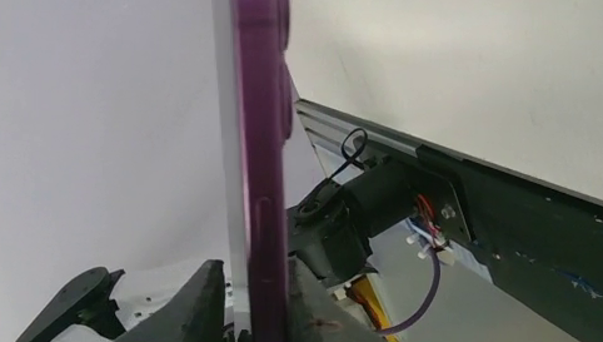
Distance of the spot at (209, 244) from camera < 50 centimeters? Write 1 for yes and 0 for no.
0
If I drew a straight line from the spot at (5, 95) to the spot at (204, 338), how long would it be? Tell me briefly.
Straight line: 72 centimeters.
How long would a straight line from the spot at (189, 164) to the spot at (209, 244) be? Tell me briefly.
~14 centimeters
